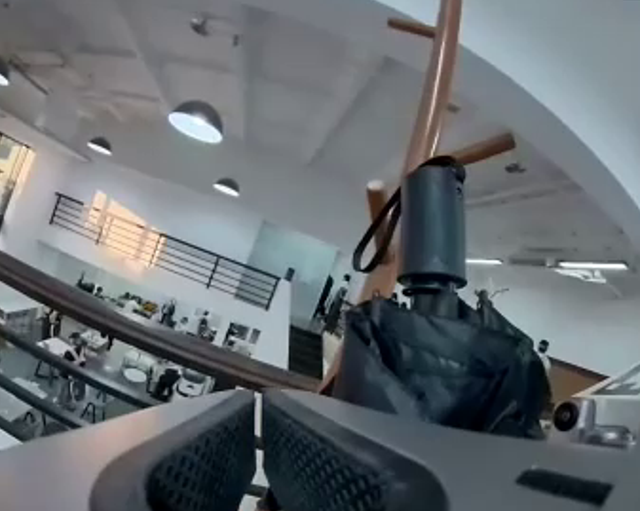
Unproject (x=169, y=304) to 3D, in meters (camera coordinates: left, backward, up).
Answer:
(3.480, -6.049, -1.193)

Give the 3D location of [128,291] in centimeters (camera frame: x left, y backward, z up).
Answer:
(448.1, -575.6, -88.7)

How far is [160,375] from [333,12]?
6.438 meters

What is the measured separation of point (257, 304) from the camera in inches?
249.12

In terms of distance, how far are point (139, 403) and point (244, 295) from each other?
5.729 metres

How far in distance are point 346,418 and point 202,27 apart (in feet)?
10.259

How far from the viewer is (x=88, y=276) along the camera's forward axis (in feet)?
17.644

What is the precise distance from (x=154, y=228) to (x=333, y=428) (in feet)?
21.568

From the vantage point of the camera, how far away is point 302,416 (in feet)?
0.284

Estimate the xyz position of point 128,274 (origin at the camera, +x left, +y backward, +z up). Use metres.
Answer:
(4.293, -5.524, -0.450)

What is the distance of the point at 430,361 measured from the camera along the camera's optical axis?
0.113 meters

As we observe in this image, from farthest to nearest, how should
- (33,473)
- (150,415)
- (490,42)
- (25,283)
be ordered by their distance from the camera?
(490,42) → (25,283) → (150,415) → (33,473)

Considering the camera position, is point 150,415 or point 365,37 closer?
point 150,415

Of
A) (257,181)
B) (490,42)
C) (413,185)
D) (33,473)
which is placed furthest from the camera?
(257,181)

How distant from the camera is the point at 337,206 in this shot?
6.020 meters

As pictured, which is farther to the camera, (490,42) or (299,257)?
(299,257)

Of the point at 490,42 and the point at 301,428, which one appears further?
the point at 490,42

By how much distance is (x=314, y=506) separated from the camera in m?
0.076

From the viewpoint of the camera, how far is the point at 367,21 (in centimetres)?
86.6

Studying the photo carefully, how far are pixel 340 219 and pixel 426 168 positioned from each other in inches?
237.13

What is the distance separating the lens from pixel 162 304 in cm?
602.6

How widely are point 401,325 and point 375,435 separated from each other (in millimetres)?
54

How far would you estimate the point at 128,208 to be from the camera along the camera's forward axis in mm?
5285
